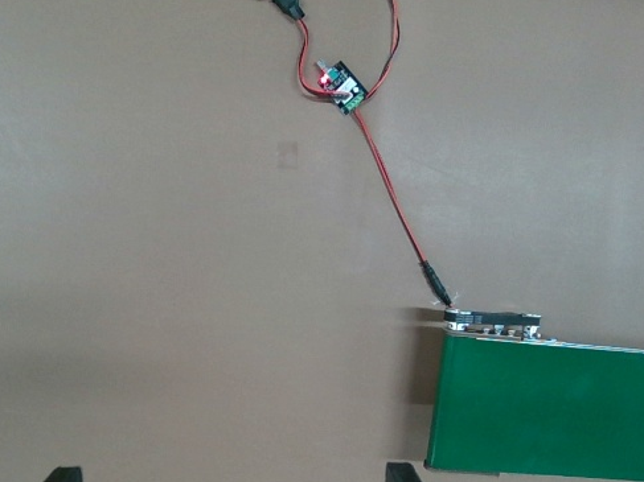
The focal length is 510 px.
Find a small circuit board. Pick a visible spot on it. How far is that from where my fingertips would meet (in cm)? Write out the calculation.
Where the fingertips would meet: at (237, 476), depth ≈ 16.4 cm
Small circuit board: at (337, 79), depth ≈ 56.7 cm
Forward = object depth − fingertip depth = 56.7 − 16.4 = 40.3 cm
Right of the fingertips ≈ 8.6 cm
Down from the fingertips ≈ -28.8 cm
Straight-line distance = √(forward² + right² + down²) = √(40.3² + 8.6² + (-28.8)²) = 50.3 cm
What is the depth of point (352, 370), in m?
0.613
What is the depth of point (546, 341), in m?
0.555
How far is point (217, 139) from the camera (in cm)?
57.3
